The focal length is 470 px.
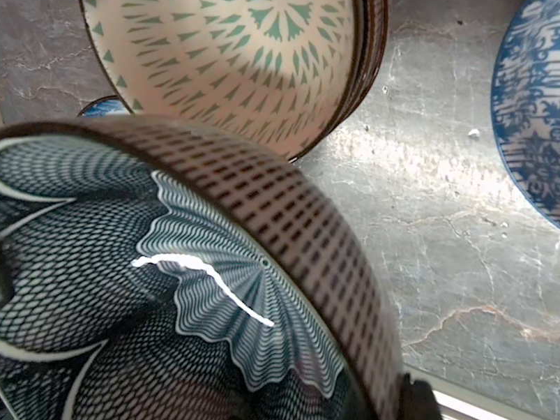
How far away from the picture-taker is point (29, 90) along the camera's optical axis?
38.7 centimetres

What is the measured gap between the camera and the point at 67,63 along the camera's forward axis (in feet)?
1.167

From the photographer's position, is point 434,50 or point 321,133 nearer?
point 321,133

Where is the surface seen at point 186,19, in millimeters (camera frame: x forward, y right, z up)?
(225, -42, 84)

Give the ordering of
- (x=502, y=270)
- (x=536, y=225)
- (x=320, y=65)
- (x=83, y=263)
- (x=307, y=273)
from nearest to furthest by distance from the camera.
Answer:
(x=307, y=273), (x=83, y=263), (x=320, y=65), (x=536, y=225), (x=502, y=270)

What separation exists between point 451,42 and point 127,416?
0.635 feet

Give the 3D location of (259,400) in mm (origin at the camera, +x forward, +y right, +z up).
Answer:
(157, -4, -53)

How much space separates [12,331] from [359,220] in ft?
0.621

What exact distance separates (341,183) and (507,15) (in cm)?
13.2

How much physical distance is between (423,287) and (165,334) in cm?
17.7

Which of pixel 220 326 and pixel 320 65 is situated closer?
pixel 220 326

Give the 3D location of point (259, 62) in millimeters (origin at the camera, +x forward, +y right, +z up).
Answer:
(228, -9, 67)

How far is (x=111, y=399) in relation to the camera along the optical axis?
0.158 meters

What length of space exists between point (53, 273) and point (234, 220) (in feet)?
0.283

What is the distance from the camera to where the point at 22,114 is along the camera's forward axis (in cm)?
40.2

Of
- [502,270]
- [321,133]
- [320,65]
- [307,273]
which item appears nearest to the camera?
[307,273]

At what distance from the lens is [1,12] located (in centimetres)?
36.5

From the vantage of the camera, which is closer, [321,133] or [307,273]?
[307,273]

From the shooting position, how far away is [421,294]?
294 mm

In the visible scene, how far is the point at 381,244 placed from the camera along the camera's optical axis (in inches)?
11.50

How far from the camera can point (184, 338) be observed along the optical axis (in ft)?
0.541

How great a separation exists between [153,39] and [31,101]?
214 millimetres

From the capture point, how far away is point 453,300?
0.930ft
